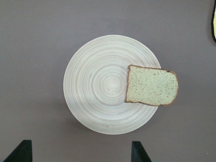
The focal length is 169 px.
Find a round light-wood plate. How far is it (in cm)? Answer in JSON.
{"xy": [101, 87], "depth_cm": 53.1}
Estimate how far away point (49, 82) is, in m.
0.541
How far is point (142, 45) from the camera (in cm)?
48.8
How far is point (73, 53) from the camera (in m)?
0.533
